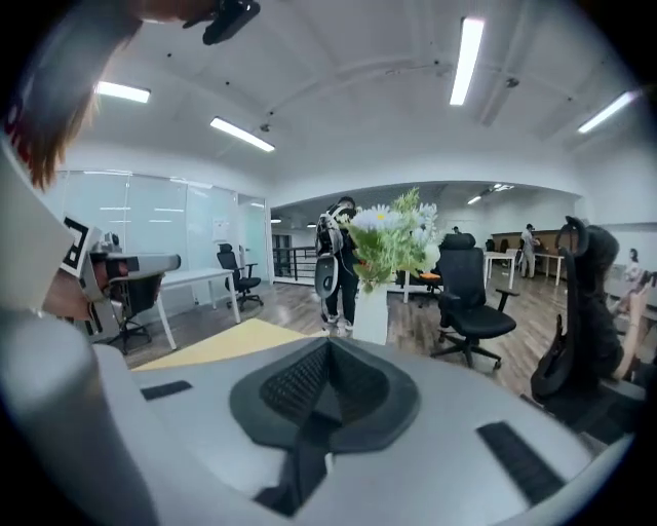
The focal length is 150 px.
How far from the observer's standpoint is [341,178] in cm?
298.1

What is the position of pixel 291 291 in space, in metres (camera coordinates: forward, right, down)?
(3.261, -0.824, 0.672)

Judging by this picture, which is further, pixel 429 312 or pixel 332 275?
pixel 429 312

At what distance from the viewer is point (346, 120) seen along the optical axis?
2540 mm

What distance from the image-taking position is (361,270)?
27.3 centimetres

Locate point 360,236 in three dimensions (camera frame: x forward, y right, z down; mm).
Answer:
(255, 54, -40)

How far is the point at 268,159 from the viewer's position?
3518 millimetres

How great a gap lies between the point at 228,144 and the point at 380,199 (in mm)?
4450

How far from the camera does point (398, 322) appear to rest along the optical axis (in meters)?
1.716

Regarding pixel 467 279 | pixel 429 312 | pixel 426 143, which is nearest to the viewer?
pixel 467 279

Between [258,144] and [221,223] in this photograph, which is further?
[221,223]

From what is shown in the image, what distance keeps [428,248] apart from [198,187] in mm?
3501

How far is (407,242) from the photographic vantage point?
0.225m

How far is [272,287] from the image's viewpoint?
3.611 metres

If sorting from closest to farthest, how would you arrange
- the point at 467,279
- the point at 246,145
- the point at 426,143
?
1. the point at 467,279
2. the point at 426,143
3. the point at 246,145

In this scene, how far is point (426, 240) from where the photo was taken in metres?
0.255

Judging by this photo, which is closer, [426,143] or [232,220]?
[426,143]

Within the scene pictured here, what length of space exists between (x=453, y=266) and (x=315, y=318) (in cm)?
170.4

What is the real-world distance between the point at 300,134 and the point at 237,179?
1728 millimetres

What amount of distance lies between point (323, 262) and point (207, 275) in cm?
135.6

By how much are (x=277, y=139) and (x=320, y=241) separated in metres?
3.092

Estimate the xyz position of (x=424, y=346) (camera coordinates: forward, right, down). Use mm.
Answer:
(1207, 898, 814)

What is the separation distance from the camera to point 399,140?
7.825 ft
